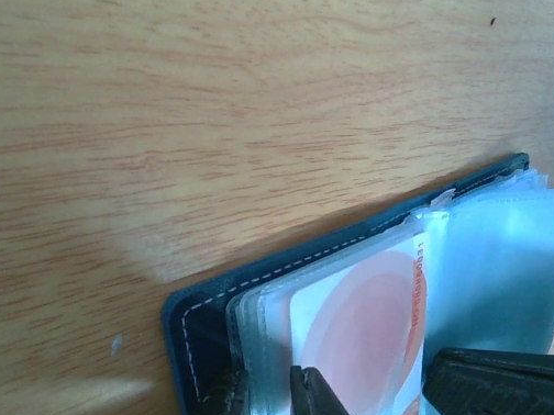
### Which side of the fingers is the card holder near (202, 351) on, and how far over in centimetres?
left by 1.4 cm

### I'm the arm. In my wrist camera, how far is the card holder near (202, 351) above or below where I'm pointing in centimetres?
up by 1.4 cm

